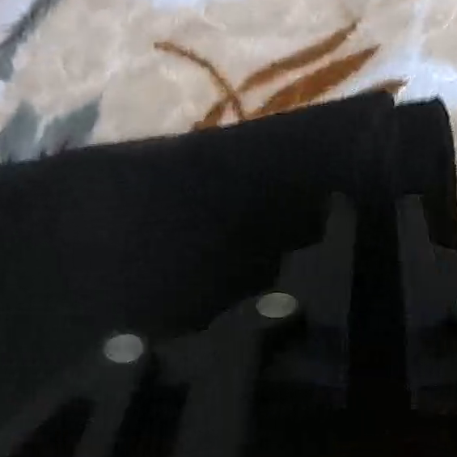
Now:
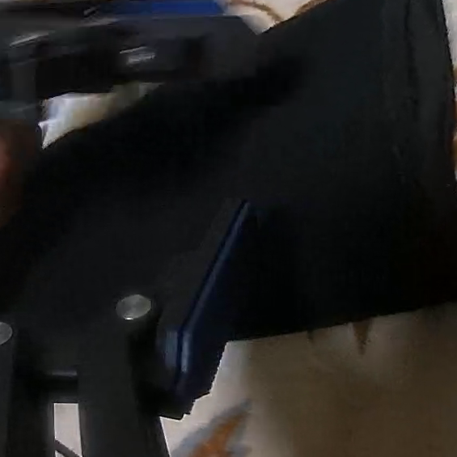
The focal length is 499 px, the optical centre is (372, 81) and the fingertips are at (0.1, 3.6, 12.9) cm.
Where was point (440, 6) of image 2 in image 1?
[448, 134]
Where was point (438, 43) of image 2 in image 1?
[447, 185]
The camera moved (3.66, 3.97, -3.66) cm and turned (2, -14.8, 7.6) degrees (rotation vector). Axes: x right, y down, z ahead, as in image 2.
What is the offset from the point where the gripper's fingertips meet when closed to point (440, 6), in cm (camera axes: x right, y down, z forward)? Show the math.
Match in image 1: (448, 134)
Lens distortion: small
Corrected for the turn = (448, 134) rotated by (-2, 14.8, -7.6) degrees = (597, 136)
Shift in x = 597 - 440 = 157 px
Pixels from centre = 597 - 372 = 225 px
Depth = (focal length * move right - pixels from centre * move ahead) / shift = (499 * 3.66 - 225 * (-3.66)) / 157 = (1826.34 - (-823.5)) / 157 = 2649.84 / 157 = 16.9 cm
Right of the camera = (x - centre x) * depth / focal length = (440 - 372) * 16.9 / 499 = 2.3 cm
Down from the camera = (y - centre y) * depth / focal length = (6 - 81) * 16.9 / 499 = -2.5 cm
From the fingertips = (right, down, depth) - fingertips = (2.3, -2.5, 16.9) - (0.1, 3.6, 12.9) = (2.2, -6.1, 4.0) cm
Between the fingers? no
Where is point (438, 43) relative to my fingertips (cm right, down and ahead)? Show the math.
Match in image 1: (447, 185)
Lens distortion: small
Corrected for the turn = (447, 185) rotated by (-2, 14.8, -7.6) degrees = (604, 192)
Shift in x = 604 - 438 = 166 px
Pixels from centre = 604 - 372 = 232 px
Depth = (focal length * move right - pixels from centre * move ahead) / shift = (499 * 3.66 - 232 * (-3.66)) / 166 = (1826.34 - (-849.12)) / 166 = 2675.46 / 166 = 16.1 cm
Right of the camera = (x - centre x) * depth / focal length = (438 - 372) * 16.1 / 499 = 2.1 cm
Down from the camera = (y - centre y) * depth / focal length = (43 - 81) * 16.1 / 499 = -1.2 cm
From the fingertips = (right, down, depth) - fingertips = (2.1, -1.2, 16.1) - (0.1, 3.6, 12.9) = (2.0, -4.8, 3.2) cm
Between the fingers? no
